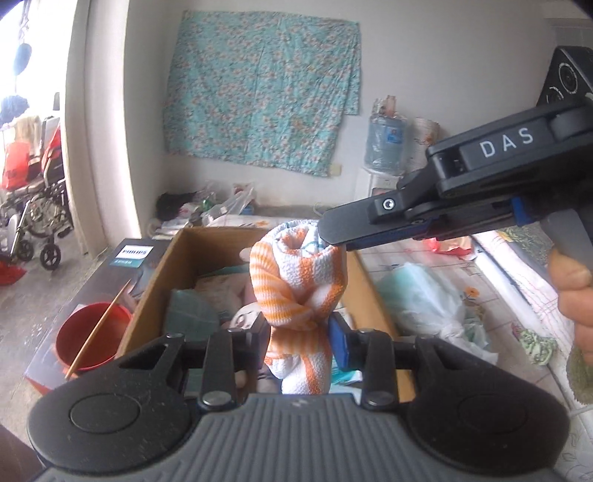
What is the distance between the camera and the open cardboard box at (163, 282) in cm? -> 36.5
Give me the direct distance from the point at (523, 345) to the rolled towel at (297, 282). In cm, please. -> 49.6
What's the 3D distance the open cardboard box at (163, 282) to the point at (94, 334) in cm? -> 17.8
